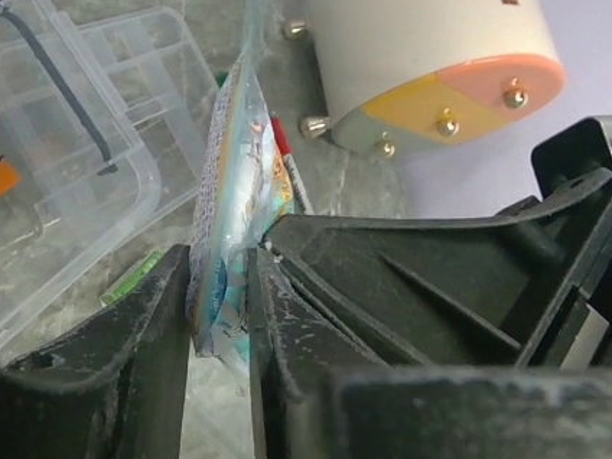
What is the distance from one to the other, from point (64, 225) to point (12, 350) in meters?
0.09

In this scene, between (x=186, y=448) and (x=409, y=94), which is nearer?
(x=186, y=448)

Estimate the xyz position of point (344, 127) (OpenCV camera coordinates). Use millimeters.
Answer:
(41, -111, 618)

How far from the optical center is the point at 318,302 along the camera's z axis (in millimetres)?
127

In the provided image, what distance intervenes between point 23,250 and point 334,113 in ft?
1.20

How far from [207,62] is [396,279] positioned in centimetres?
43.0

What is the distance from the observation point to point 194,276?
0.14 m

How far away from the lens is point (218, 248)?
0.460 feet

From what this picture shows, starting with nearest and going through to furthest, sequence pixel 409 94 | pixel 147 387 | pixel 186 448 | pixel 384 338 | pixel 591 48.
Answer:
pixel 147 387
pixel 384 338
pixel 186 448
pixel 409 94
pixel 591 48

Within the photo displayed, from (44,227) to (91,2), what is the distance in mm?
202

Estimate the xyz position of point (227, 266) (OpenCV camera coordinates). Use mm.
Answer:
(-20, 9, 141)

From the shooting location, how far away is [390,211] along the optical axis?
2.523 ft

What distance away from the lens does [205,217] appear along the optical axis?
0.14m

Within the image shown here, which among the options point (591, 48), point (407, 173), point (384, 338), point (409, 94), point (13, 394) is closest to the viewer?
point (13, 394)

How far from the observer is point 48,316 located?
35.9 cm

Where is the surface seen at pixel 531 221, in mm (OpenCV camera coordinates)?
(70, -3, 186)

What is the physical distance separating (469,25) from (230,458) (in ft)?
1.39

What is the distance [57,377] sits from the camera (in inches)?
2.63

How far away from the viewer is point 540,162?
0.861 feet

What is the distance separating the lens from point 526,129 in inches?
30.69

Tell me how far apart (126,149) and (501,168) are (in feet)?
2.05

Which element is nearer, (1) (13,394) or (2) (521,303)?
(1) (13,394)

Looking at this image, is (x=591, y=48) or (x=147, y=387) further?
(x=591, y=48)
